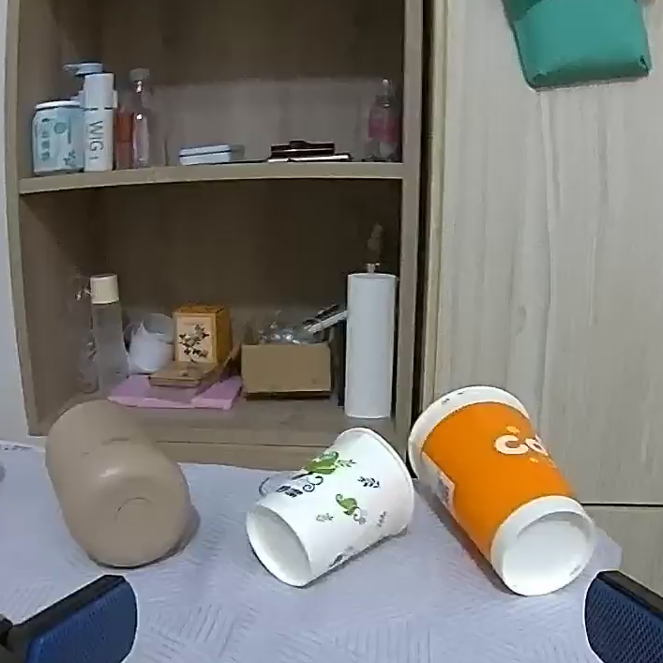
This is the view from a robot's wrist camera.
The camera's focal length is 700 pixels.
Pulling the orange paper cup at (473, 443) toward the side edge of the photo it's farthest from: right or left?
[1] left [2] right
[1]
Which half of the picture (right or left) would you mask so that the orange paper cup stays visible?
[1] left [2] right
[1]
